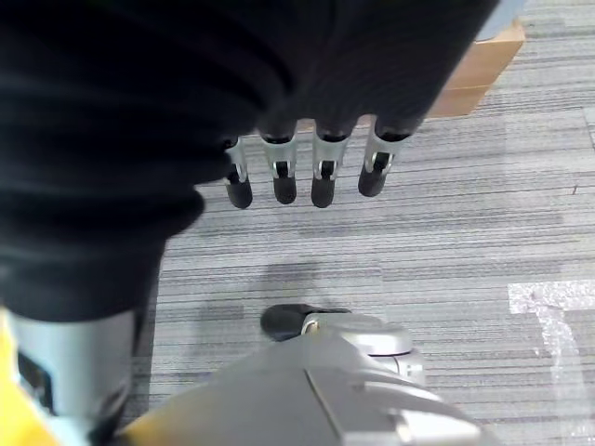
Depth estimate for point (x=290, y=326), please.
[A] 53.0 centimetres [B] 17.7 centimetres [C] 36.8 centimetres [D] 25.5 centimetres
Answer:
A
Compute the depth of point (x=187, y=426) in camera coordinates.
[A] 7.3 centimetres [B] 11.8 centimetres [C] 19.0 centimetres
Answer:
A
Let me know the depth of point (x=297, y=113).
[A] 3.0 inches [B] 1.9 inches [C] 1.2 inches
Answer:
A
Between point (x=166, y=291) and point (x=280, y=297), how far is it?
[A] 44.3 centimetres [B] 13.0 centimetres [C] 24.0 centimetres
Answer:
C
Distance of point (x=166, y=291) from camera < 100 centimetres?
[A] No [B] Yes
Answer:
B
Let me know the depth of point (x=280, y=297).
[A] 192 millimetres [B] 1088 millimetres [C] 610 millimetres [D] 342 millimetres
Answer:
C
